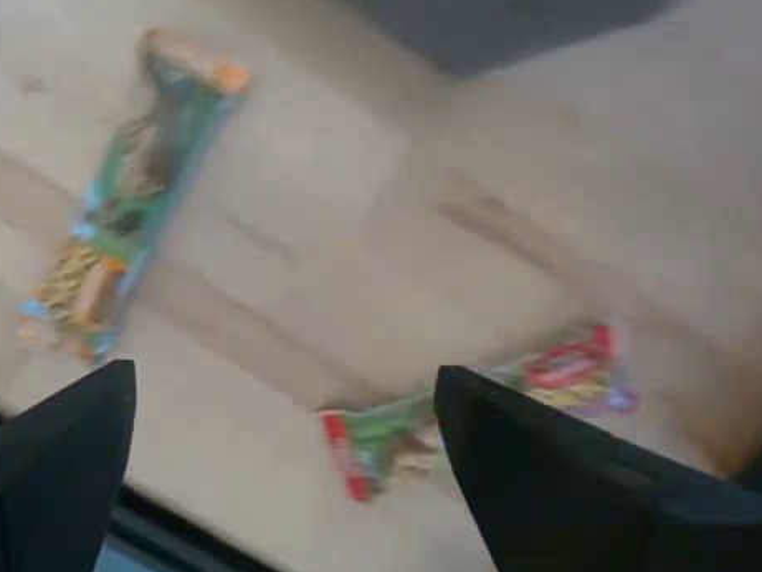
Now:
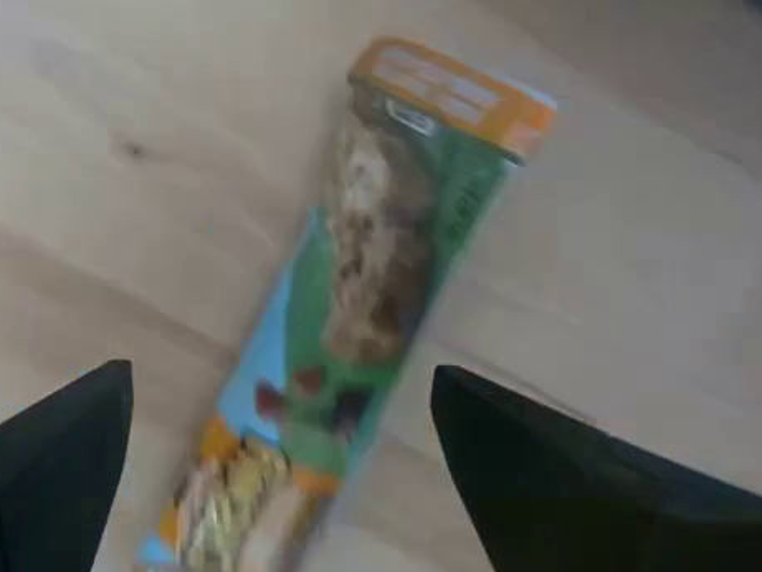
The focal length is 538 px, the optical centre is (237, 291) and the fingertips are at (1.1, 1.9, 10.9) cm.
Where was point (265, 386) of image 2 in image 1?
[91, 209]
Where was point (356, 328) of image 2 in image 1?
[135, 177]
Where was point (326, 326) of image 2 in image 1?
[118, 176]
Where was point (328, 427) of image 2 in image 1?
[120, 233]
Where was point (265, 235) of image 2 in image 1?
[101, 130]
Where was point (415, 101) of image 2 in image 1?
[173, 60]
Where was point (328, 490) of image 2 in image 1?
[120, 270]
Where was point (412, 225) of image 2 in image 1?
[168, 128]
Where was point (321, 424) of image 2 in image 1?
[116, 230]
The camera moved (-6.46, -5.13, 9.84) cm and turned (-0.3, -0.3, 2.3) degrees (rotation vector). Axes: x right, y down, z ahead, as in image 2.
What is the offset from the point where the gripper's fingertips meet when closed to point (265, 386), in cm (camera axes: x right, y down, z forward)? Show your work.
In image 1: (91, 209)
Lens distortion: small
Without the rotation = (91, 209) rotated by (0.3, 0.3, -2.3) degrees = (91, 212)
Shift in x = 91 − 265 = -174 px
Pixels from centre = 91 − 237 = -146 px
Depth = (focal length × move right − pixels from centre × move ahead) ÷ shift = (538 × (-6.46) − (-146) × 9.84) ÷ (-174) = (-3475.48 − (-1436.64)) ÷ (-174) = -2038.84 ÷ (-174) = 11.7 cm
Right of the camera = (x − centre x) × depth ÷ focal length = (265 − 237) × 11.7 ÷ 538 = 0.6 cm
Down from the camera = (y − centre y) × depth ÷ focal length = (386 − 291) × 11.7 ÷ 538 = 2.1 cm
Offset = (right, down, depth) − fingertips = (0.6, 2.1, 11.7) − (1.1, 1.9, 10.9) = (-0.5, 0.2, 0.8) cm
If I closed now, would that point be between the fingertips? maybe
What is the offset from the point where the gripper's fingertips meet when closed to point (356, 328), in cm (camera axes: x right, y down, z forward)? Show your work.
In image 1: (135, 177)
Lens distortion: small
Without the rotation = (135, 177) rotated by (0.3, 0.3, -2.3) degrees = (133, 178)
Shift in x = 133 − 356 = -223 px
Pixels from centre = 133 − 237 = -104 px
Depth = (focal length × move right − pixels from centre × move ahead) ÷ shift = (538 × (-6.46) − (-104) × 9.84) ÷ (-223) = (-3475.48 − (-1023.36)) ÷ (-223) = -2452.12 ÷ (-223) = 11.0 cm
Right of the camera = (x − centre x) × depth ÷ focal length = (356 − 237) × 11.0 ÷ 538 = 2.4 cm
Down from the camera = (y − centre y) × depth ÷ focal length = (328 − 291) × 11.0 ÷ 538 = 0.8 cm
Offset = (right, down, depth) − fingertips = (2.4, 0.8, 11.0) − (1.1, 1.9, 10.9) = (1.3, -1.1, 0.1) cm
If I closed now, would that point be between the fingertips? maybe
